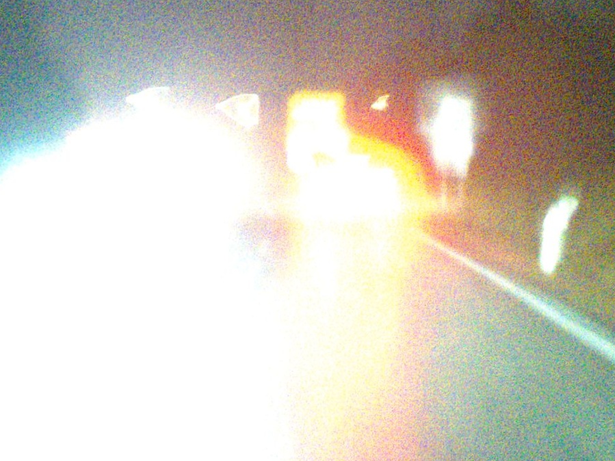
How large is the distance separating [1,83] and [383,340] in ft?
111

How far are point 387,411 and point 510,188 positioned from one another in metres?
32.4

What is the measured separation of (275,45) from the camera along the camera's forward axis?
262 ft

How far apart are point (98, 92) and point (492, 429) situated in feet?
211

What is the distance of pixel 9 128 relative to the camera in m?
38.0

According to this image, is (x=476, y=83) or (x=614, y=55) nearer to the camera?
(x=614, y=55)

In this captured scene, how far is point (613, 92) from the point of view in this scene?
3116 cm

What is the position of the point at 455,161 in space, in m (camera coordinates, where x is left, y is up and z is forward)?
(-4.82, 2.12, 35.76)

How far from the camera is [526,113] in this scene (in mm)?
35310

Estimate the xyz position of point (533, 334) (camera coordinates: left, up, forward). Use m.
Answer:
(-2.13, -0.93, 10.28)

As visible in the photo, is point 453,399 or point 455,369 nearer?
point 453,399

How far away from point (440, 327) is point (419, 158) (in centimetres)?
2570

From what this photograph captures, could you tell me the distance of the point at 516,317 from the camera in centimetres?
1169

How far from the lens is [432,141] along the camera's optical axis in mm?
35770

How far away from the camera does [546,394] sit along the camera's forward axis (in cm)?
741

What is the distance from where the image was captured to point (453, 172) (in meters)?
35.8

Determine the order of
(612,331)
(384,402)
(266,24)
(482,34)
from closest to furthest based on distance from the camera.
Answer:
(384,402)
(612,331)
(482,34)
(266,24)

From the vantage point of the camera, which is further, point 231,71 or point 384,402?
point 231,71

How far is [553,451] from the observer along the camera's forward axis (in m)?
6.07

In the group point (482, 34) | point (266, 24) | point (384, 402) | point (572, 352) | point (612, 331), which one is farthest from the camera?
point (266, 24)

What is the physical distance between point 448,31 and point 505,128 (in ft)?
11.6

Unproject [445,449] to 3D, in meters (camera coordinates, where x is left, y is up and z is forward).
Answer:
(-0.77, -1.17, 6.21)

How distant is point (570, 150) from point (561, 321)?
24.4m
